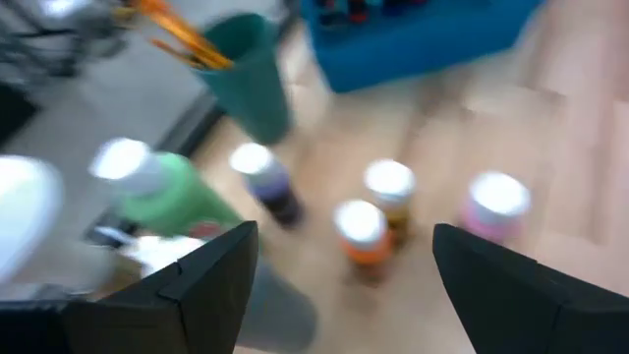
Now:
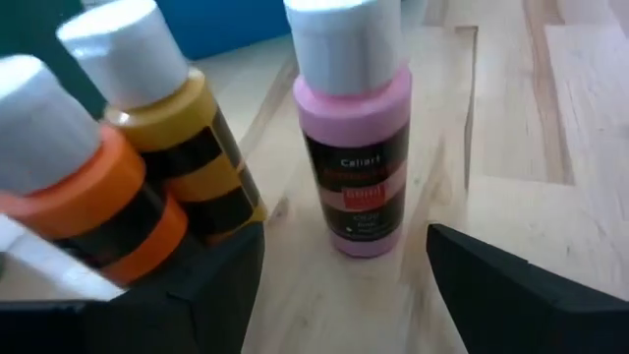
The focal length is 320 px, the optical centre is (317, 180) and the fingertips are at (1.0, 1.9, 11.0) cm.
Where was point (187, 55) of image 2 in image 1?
[334, 89]
